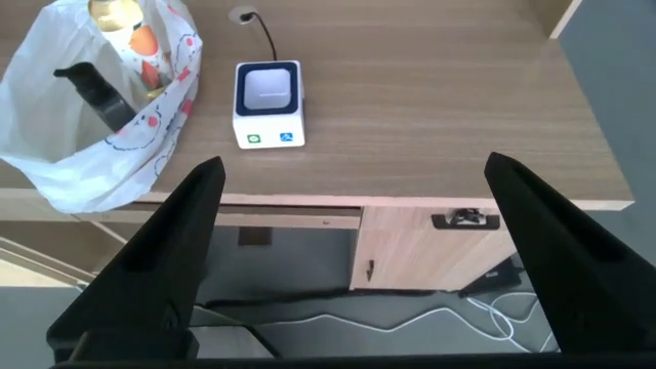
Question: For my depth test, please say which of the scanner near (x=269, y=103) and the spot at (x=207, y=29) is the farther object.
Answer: the spot at (x=207, y=29)

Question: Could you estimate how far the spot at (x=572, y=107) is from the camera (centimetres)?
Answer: 53 cm

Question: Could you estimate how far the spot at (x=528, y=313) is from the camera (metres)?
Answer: 1.07 m

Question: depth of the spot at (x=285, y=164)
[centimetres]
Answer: 47 cm

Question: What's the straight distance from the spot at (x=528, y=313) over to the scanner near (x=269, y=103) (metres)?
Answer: 1.09 m

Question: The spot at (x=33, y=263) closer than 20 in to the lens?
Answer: no

